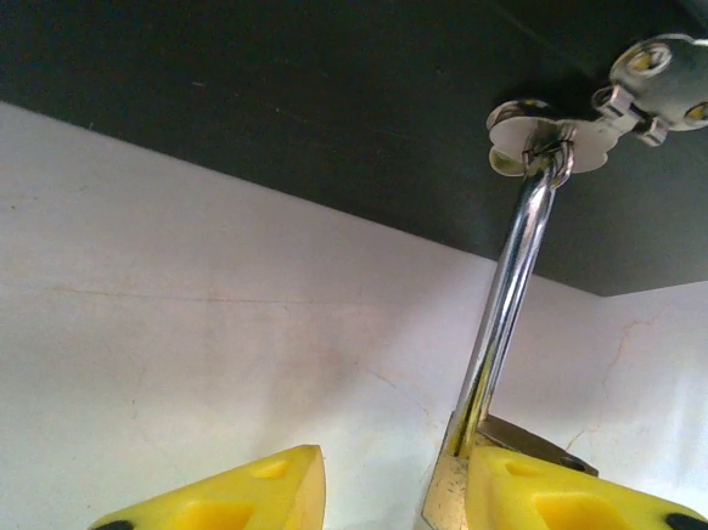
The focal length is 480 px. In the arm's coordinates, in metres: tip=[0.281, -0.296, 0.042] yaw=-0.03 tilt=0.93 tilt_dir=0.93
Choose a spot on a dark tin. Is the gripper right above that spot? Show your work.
Dark tin: at (305, 110)
Going straight down, the gripper lands at: (339, 457)
Gap right in the picture ~ -0.029 m
Gap up in the picture ~ 0.062 m
Picture right, in the arm's axes = (cos(yaw), sin(yaw)) = (cos(-0.03), sin(-0.03)) = (1.000, -0.030)
Picture up, in the arm's axes = (-sin(yaw), cos(yaw)) = (0.030, 1.000)
Move = gap right * picture right + gap up * picture up = -0.029 * (1.000, -0.030) + 0.062 * (0.030, 1.000) = (-0.027, 0.063) m
Target = tip + move = (0.281, -0.296) + (-0.027, 0.063) = (0.254, -0.233) m
Length of the move = sqrt((-0.027)**2 + 0.063**2) = 0.069 m
Lined up (within 0.02 m)? 0.069 >= 0.02, so no
